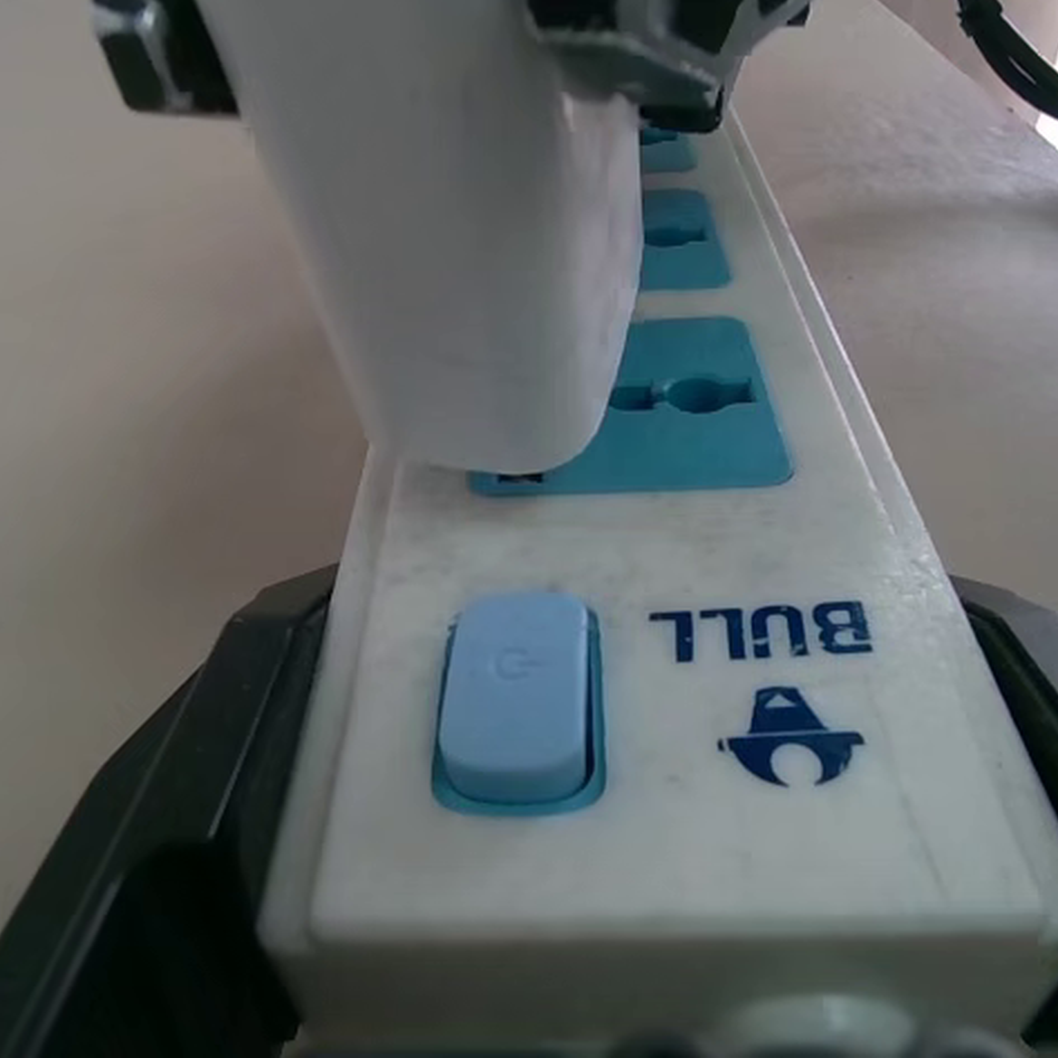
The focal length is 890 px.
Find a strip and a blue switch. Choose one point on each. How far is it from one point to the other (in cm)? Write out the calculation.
Strip: pixel (714, 636), depth ≈ 7.3 cm
Blue switch: pixel (517, 694), depth ≈ 6.7 cm
Difference in the image plane ≈ 1.7 cm
Depth difference = 7.3 - 6.7 = 0.6 cm
Distance = √(difference in the image plane² + depth difference²) = √(1.7² + 0.6²) = 1.8 cm
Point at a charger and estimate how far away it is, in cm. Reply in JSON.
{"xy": [437, 211], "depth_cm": 6.0}
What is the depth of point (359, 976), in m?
0.06
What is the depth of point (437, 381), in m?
0.07
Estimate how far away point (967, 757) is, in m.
0.06
